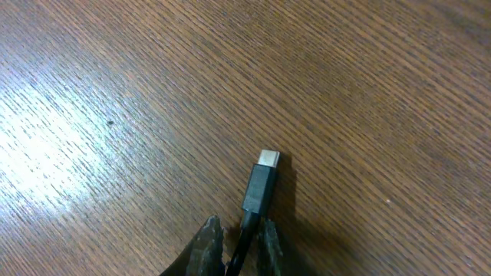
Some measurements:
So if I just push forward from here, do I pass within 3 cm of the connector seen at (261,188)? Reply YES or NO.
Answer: YES.
